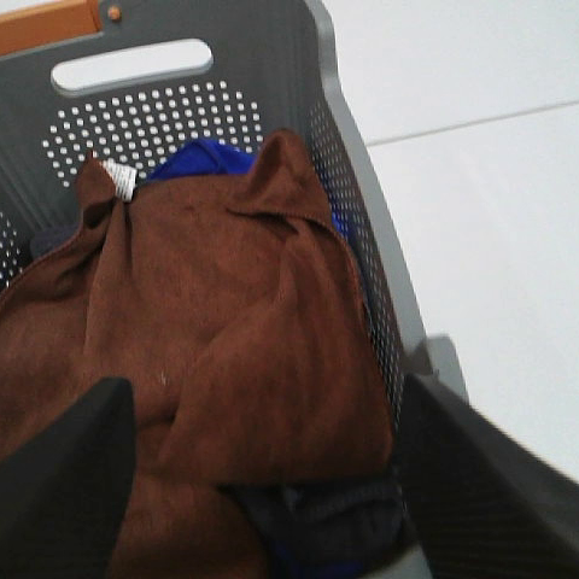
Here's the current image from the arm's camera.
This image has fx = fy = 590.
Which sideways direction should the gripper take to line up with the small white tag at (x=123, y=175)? left
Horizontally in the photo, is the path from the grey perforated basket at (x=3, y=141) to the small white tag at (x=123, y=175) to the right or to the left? right
